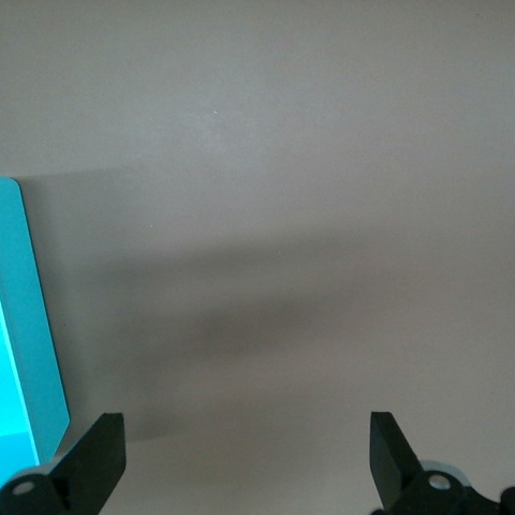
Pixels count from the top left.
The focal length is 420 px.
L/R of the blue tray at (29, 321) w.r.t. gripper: left
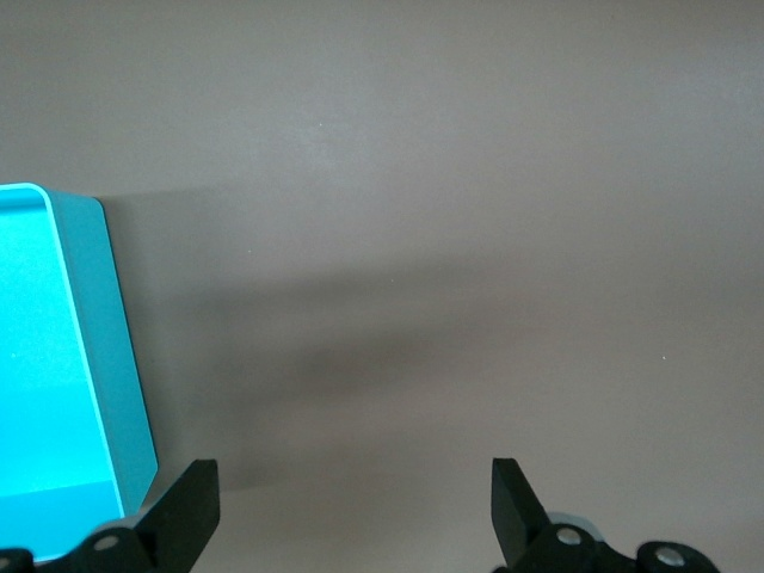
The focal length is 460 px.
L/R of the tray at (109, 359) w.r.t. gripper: left
